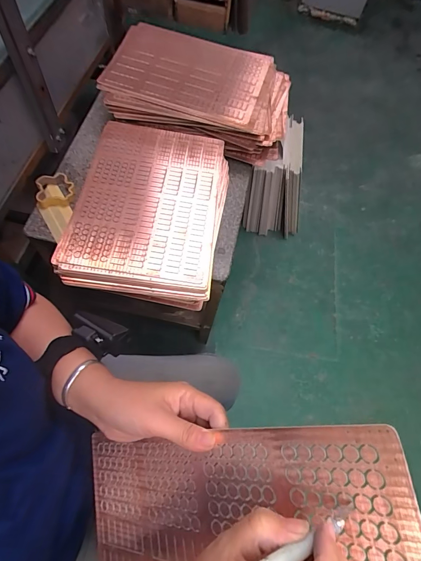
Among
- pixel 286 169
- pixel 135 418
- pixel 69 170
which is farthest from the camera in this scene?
pixel 286 169

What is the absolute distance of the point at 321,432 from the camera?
9.12 inches

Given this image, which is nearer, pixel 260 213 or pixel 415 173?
pixel 260 213

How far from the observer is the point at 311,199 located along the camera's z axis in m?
1.407

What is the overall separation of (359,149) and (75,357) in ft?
5.194

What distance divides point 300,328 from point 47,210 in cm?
86.4

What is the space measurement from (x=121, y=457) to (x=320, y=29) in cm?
232.3

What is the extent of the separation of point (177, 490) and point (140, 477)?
51 millimetres

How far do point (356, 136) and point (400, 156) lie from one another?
22.0 centimetres

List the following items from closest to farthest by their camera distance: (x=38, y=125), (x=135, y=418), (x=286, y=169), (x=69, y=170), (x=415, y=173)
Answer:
(x=135, y=418), (x=38, y=125), (x=69, y=170), (x=286, y=169), (x=415, y=173)

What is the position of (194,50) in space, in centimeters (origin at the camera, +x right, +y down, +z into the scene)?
(-3.7, -52.8, 75.9)

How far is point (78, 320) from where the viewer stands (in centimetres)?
38.9

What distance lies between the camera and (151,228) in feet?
1.881

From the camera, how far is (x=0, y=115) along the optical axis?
0.523 meters

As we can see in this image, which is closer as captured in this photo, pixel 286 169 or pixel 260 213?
pixel 286 169

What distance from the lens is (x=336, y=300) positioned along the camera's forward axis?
121.4cm

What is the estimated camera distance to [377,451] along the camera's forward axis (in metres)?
0.209

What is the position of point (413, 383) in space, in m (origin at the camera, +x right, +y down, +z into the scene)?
(0.680, 0.345, 1.110)

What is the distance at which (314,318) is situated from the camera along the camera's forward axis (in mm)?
1178

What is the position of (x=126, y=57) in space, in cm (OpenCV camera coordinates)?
(-18.1, -48.2, 71.5)

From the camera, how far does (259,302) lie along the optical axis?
1.171 meters

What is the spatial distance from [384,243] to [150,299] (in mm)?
1127

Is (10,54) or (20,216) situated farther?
(20,216)
